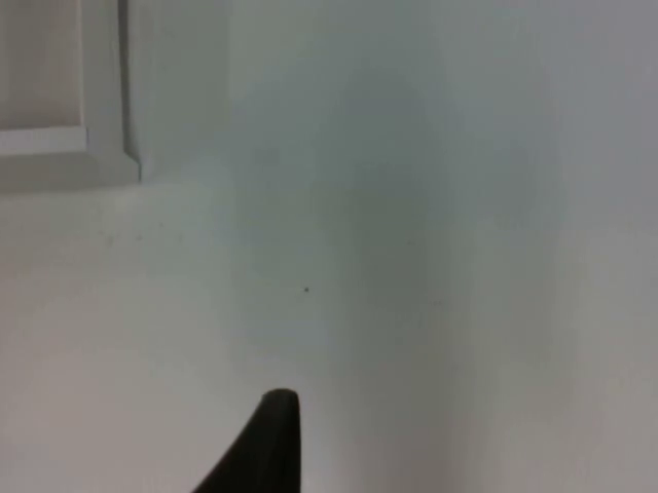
> What's the length of the vector from the point at 221,111 to the drawer seen at 62,144, in centimetres? A rough figure will do. Format: JSON
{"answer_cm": 11}
> what is distance of the drawer seen at 62,144 to the camera
Report lengths in centimetres. A rough figure will do. Format: JSON
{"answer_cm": 28}
> Find the distance between the point at 588,222 and the camera. Report lengths in centimetres. A rough figure will do. Format: JSON
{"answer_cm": 35}
> Not the pixel distance, the real one: how far is the point at 244,93 from the point at 588,222, in centimetres? A rough figure will do. Format: JSON
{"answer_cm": 21}
> Tell me how far into the scene the point at 221,111 sits, measured from the camera. Report lengths in centimetres. A rough figure will do. Format: JSON
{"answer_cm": 37}
> Along the viewing direction, how far away is the point at 556,420, in centimetres? A rough figure will do. Format: JSON
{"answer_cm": 34}
> What is the true 3D distance from the point at 52,233 to the point at 63,188, in centimetres? A rough figure will do. Format: JSON
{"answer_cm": 3}
